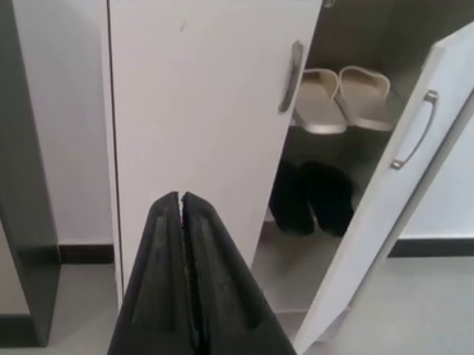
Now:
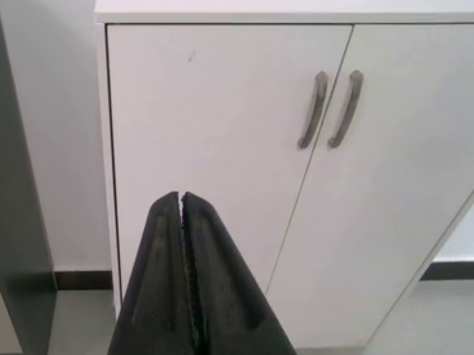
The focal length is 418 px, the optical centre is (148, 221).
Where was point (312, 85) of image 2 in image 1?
[289, 54]
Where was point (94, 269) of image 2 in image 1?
[97, 242]
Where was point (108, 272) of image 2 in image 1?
[110, 246]
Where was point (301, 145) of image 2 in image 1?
[281, 109]
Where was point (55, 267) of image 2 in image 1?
[59, 241]
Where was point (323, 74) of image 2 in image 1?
[298, 43]
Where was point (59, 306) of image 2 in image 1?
[63, 278]
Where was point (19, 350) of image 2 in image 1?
[27, 312]
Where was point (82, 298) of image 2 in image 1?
[84, 272]
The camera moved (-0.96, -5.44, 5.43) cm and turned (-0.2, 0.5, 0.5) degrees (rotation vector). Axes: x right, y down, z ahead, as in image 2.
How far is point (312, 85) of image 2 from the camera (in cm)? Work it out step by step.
Match in image 1: (289, 54)
Lens distortion: small
Without the rotation = (289, 54) rotated by (0.2, -0.5, -0.5) degrees = (284, 52)
Shift in y = 52 - 85 = -33 px
Pixels from centre = 52 - 221 = -169 px
Depth = (focal length × move down - pixels from centre × move ahead) / shift = (418 × (-5.44) - (-169) × 5.43) / (-33) = (-2273.92 - (-917.67)) / (-33) = -1356.25 / (-33) = 41.1 cm
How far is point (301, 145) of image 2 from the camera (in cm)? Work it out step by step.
Match in image 1: (281, 109)
Lens distortion: small
Without the rotation = (281, 109) rotated by (0.2, -0.5, -0.5) degrees = (276, 107)
Shift in y = 107 - 145 = -38 px
Pixels from centre = 107 - 221 = -114 px
Depth = (focal length × move down - pixels from centre × move ahead) / shift = (418 × (-5.44) - (-114) × 5.43) / (-38) = (-2273.92 - (-619.02)) / (-38) = -1654.9 / (-38) = 43.6 cm
